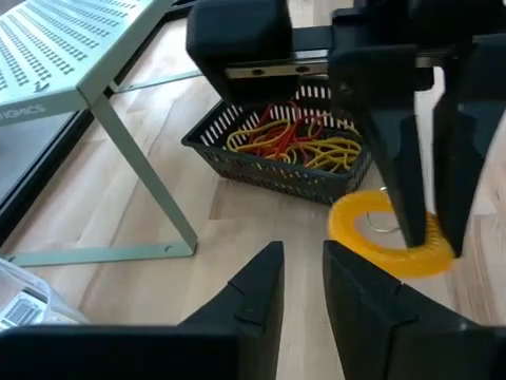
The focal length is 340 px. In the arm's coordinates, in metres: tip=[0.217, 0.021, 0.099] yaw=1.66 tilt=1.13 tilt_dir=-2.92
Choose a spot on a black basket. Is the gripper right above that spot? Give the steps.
Black basket: at (317, 185)
Spot straight below the gripper: (344, 365)
Gap right in the picture ≈ -0.001 m
Gap up in the picture ≈ 0.116 m
Picture right, in the arm's axes = (cos(yaw), sin(yaw)) = (cos(1.66), sin(1.66)) = (-0.089, 0.996)
Picture up, in the arm's axes = (-sin(yaw), cos(yaw)) = (-0.996, -0.089)
Move = gap right · picture right + gap up · picture up = -0.001 · (-0.089, 0.996) + 0.116 · (-0.996, -0.089) = (-0.115, -0.011) m
Target = tip + move = (0.217, 0.021) + (-0.115, -0.011) = (0.102, 0.010) m
Length of the move = √((-0.115)² + (-0.011)²) = 0.116 m
Lined up (within 0.02 m)? 0.116 ≥ 0.02, so no
